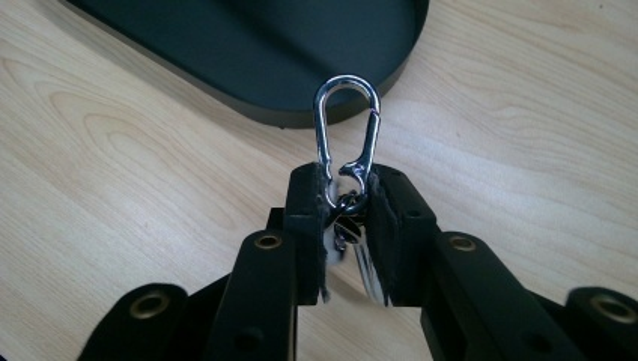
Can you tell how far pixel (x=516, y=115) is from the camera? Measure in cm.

Roughly 20 cm.

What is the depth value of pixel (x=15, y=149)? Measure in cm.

The depth is 21 cm.

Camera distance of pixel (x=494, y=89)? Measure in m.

I'd say 0.21 m.

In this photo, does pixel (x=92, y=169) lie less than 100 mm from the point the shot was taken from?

No.

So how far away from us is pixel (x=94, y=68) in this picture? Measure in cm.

Roughly 22 cm from the viewpoint.

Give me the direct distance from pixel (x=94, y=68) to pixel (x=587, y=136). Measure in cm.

roughly 32 cm

